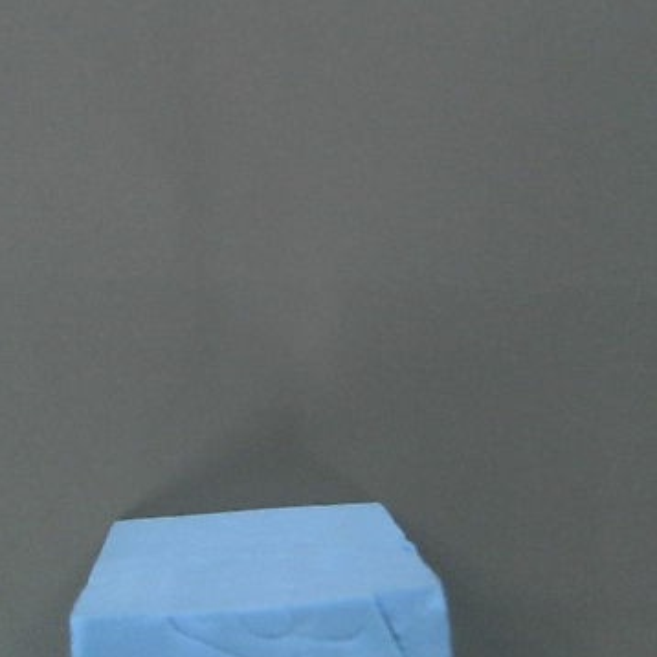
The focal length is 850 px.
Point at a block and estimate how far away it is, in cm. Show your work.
Location: (263, 621)
Edges: (72, 617), (446, 617)
Size in the image = 446 - 72 = 374 px
Real size ≈ 6.2 cm
Distance = focal length * real size / size in the image = 850 * 6.2 / 374 = 14.1 cm
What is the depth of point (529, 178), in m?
0.203
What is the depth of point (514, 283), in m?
0.204
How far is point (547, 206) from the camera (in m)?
0.204
